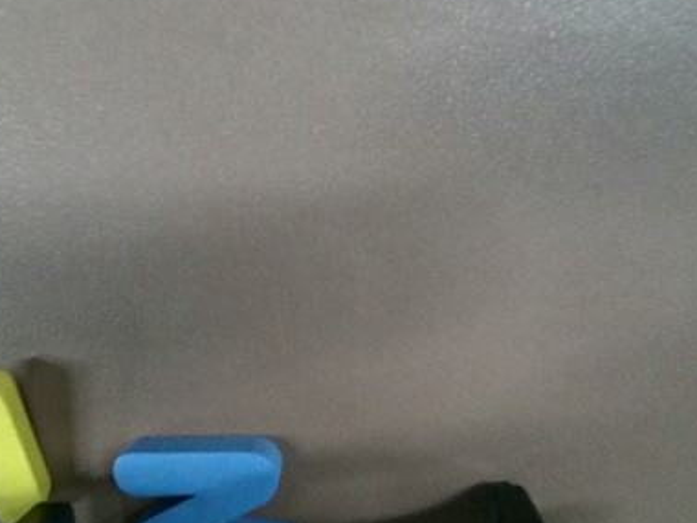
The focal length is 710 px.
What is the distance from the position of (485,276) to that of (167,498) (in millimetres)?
80

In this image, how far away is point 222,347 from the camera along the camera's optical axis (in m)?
0.14

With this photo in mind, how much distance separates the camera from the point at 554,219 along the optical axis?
14.0 cm

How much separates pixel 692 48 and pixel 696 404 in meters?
0.07

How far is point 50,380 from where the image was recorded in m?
0.14

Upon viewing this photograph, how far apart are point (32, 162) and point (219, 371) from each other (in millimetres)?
56

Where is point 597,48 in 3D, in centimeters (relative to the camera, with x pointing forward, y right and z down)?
(13.4, 4.7, -4.0)

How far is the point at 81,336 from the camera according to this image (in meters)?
0.14

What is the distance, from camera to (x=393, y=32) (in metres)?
0.13

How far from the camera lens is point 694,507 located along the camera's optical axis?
0.15m

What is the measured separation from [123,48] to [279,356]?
67 millimetres

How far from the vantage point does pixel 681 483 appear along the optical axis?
5.88 inches

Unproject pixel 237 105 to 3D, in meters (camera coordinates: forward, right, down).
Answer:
(0.135, -0.021, -0.030)

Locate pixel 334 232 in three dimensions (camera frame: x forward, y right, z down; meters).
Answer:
(0.140, -0.003, -0.006)

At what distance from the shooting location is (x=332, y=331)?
14.3cm

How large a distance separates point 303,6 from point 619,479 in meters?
0.12

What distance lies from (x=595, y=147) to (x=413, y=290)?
0.04m

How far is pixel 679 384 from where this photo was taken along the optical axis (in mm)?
146
